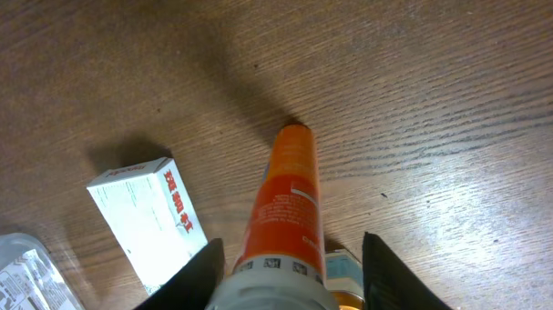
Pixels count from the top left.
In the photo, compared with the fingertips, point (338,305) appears lower.
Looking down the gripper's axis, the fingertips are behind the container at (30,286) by 87 mm.
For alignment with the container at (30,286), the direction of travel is left.
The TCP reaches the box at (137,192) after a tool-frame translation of 92 mm left, 33 mm down and 85 mm forward.
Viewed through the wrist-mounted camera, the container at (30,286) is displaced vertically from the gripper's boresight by 121 mm down.
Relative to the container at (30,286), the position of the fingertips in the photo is higher.
